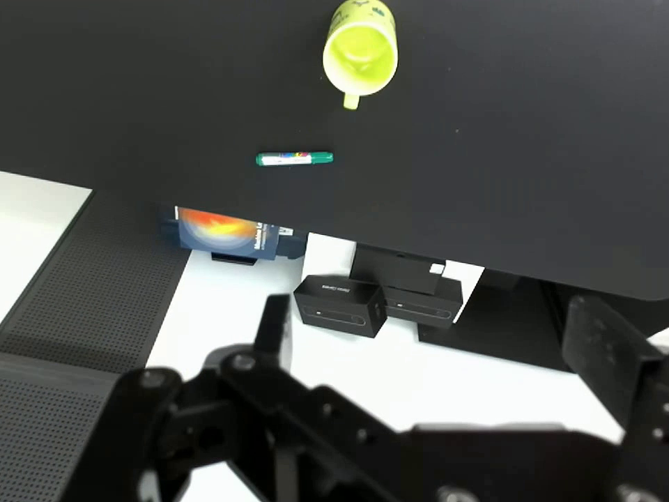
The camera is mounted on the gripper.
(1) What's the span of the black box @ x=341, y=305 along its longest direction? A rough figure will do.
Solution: It's about 22 centimeters long.
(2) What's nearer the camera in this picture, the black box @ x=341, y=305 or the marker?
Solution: The closer one is the marker.
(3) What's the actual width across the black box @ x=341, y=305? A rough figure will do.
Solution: 13 centimeters or so.
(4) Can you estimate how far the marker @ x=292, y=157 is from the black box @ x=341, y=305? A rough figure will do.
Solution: Roughly 47 centimeters.
